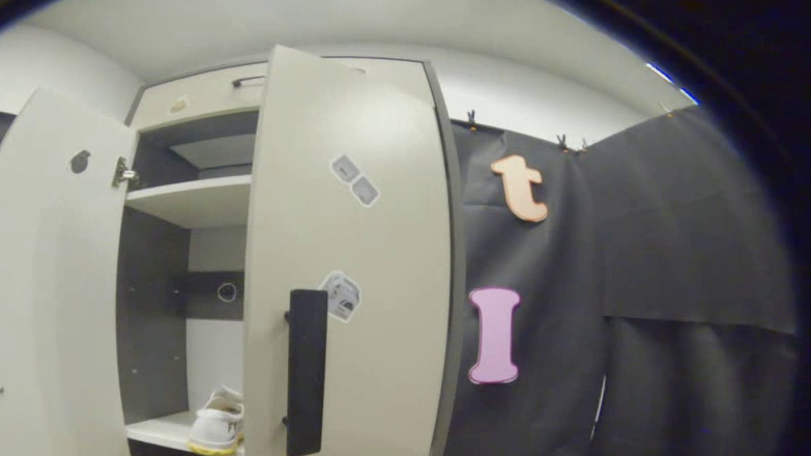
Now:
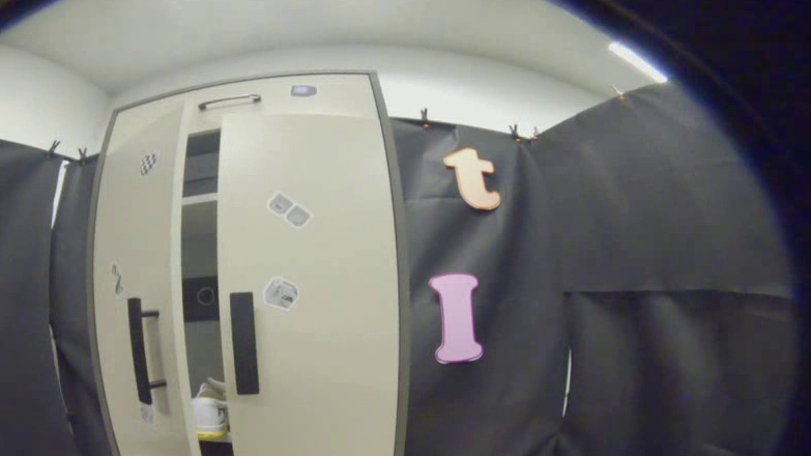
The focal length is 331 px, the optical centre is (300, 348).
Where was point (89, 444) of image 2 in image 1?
hidden
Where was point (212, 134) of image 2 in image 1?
[249, 112]
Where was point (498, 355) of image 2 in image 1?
[532, 379]
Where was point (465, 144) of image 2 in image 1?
[513, 151]
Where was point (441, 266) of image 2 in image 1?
[483, 279]
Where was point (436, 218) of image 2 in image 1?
[480, 226]
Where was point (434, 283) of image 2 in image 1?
[474, 296]
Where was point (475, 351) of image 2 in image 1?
[510, 373]
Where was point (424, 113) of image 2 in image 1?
[471, 115]
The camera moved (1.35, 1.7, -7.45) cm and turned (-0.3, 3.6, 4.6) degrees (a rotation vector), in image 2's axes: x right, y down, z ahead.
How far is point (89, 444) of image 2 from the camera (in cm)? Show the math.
Same point in image 1: hidden, so can't triangulate
Estimated depth ≈ 105.3 cm
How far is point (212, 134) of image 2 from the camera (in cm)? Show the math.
Same point in image 1: (249, 112)
Lens distortion: too large to triangulate
Estimated depth ≈ 44.4 cm
